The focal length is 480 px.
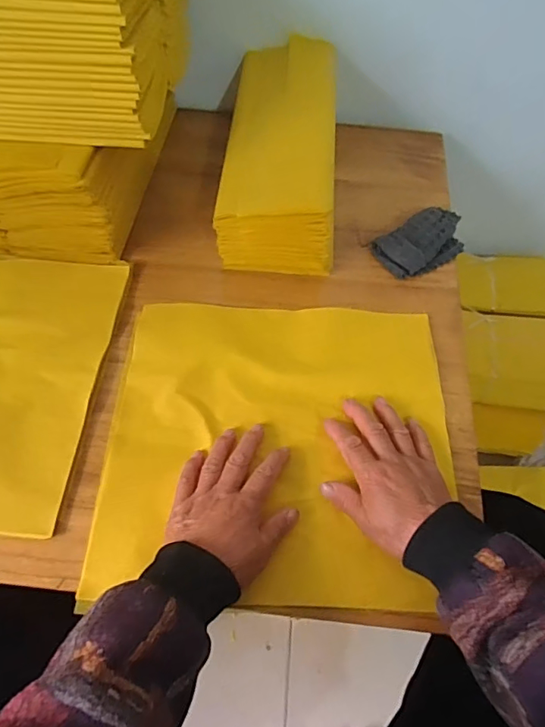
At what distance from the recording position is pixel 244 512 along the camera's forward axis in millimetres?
382

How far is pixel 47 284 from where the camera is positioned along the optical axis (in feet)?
1.80

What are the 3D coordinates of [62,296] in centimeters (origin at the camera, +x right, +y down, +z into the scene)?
(-23.1, -7.4, 53.7)

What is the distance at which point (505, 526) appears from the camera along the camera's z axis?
495mm

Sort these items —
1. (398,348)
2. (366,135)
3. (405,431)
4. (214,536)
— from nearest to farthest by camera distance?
(214,536) < (405,431) < (398,348) < (366,135)

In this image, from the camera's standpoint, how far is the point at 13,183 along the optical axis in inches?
19.25

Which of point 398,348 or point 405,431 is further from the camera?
point 398,348

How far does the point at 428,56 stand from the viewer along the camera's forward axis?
1.13 meters

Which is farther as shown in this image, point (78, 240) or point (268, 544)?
point (78, 240)

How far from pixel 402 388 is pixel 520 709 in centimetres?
26.4

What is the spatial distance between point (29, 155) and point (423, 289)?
1.421 ft

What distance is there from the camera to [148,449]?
0.45m

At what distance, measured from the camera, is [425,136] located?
69.5 cm

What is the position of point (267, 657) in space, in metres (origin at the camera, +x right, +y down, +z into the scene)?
(-0.008, 0.468, 0.756)

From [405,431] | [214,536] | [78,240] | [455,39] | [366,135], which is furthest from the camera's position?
[455,39]

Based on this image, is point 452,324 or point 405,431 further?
point 452,324

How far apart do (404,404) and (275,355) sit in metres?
0.14

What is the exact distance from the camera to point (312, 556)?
15.93 inches

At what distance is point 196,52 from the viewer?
0.69 meters

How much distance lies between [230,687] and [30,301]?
631mm

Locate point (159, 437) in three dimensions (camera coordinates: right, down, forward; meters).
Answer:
(-0.106, 0.069, 0.454)

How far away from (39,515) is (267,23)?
0.69 metres

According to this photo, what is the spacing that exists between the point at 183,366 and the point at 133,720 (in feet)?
0.97
